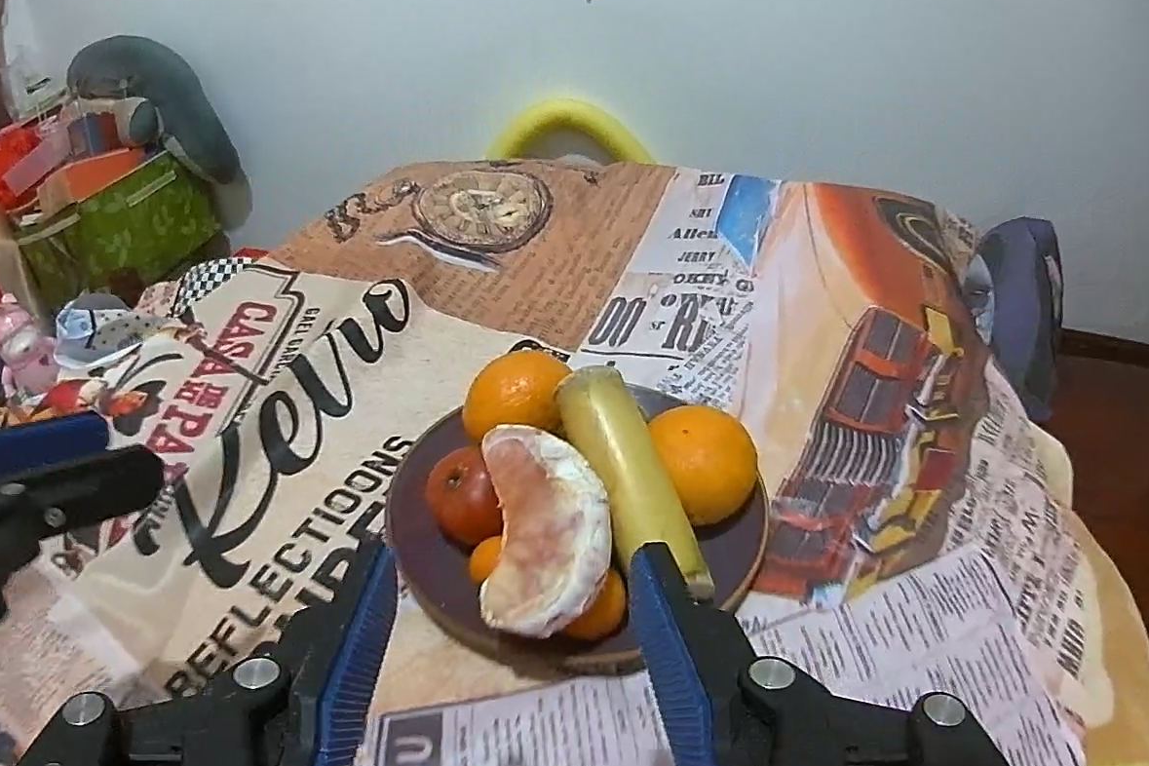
the plastic-wrapped pomelo wedge seen at 555,552, width 1.7 in
Of the two, the plastic-wrapped pomelo wedge seen at 555,552 and the plate seen at 431,560, which one is farther back? The plate
